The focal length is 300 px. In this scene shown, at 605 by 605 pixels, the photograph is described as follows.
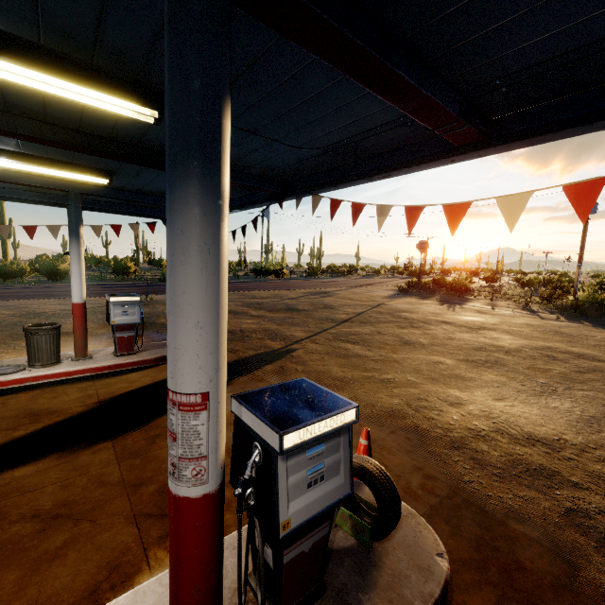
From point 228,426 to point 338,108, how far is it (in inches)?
188

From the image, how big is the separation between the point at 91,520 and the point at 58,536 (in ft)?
0.88

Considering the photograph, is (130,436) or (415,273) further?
(415,273)

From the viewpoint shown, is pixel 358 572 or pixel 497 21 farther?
pixel 358 572

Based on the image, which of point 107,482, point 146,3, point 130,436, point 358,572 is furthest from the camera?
point 130,436

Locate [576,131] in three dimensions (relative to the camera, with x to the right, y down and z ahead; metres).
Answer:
(2.46, -1.53, 2.72)

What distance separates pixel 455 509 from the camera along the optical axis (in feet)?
11.4

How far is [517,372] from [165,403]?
8742 mm

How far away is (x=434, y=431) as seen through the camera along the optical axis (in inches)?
204

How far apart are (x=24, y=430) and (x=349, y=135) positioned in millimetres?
6342

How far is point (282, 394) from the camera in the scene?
2.27 meters

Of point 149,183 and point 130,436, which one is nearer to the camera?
point 130,436

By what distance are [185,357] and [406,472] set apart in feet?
12.8

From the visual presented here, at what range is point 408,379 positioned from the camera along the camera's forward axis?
752cm

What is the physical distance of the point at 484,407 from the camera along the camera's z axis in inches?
239

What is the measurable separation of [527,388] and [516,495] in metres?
4.40

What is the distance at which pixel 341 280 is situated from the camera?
3916 centimetres

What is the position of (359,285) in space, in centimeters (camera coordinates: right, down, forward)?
(598, -183, 3162)

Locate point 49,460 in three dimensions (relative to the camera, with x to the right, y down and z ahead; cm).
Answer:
(-333, 208, 398)

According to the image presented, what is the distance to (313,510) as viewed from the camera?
2008 millimetres

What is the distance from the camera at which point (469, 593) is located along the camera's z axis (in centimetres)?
258

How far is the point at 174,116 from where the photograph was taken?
1.25 m

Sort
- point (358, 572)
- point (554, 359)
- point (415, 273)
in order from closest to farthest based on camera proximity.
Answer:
point (358, 572) → point (554, 359) → point (415, 273)
